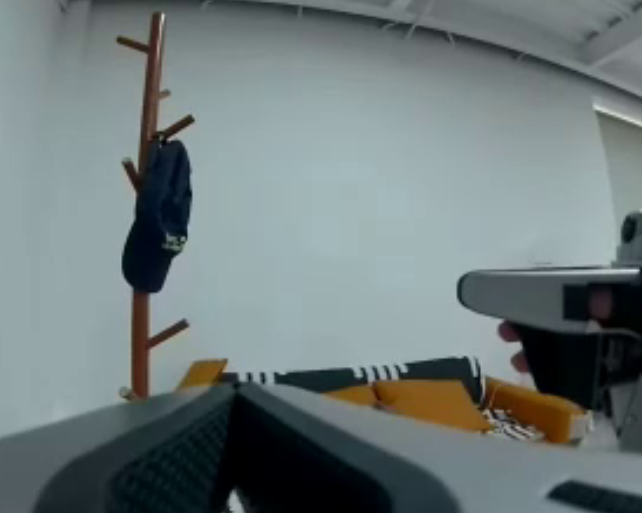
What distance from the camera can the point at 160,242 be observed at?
0.549 metres

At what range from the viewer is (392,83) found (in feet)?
6.460

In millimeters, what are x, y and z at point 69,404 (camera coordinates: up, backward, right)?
(-751, -1361, -1154)

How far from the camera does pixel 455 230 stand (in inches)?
81.40

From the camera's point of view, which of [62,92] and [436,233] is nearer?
[62,92]

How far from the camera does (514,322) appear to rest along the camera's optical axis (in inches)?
7.88

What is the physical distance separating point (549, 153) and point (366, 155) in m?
1.490

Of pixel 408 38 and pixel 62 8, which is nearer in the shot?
pixel 62 8

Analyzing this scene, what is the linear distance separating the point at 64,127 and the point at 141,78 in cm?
47.5

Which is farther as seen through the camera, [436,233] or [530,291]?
[436,233]

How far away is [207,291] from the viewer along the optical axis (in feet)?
5.282

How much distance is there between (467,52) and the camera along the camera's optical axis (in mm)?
2177

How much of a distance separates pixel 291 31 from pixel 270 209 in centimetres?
104.7

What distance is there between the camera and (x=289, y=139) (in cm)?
175.4

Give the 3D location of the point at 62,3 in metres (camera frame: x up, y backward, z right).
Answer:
(1.315, -1.217, -1.269)

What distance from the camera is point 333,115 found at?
1839mm

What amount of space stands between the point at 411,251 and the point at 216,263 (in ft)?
3.408

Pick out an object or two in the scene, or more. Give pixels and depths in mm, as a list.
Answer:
- cap [155, 214]: 530 mm
